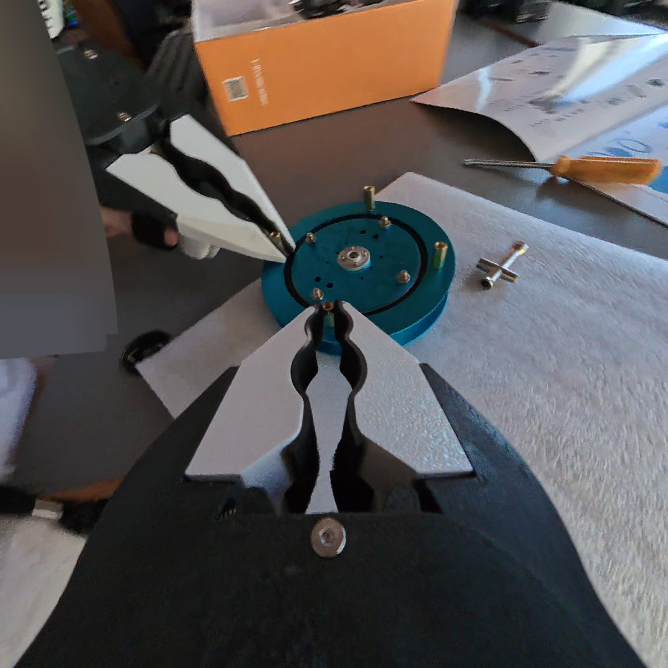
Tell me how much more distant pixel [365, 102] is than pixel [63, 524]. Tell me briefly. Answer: Pixel [365, 102] sits 9.0 inches further back.
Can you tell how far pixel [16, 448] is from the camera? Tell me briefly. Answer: Its depth is about 6.8 inches.
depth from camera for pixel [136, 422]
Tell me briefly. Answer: That's 6.6 inches.
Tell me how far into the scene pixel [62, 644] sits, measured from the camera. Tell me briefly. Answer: The depth is 1.6 inches.
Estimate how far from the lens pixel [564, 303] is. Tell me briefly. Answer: Its depth is about 7.1 inches.
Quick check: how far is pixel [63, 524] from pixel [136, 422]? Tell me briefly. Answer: 2.2 inches or so.
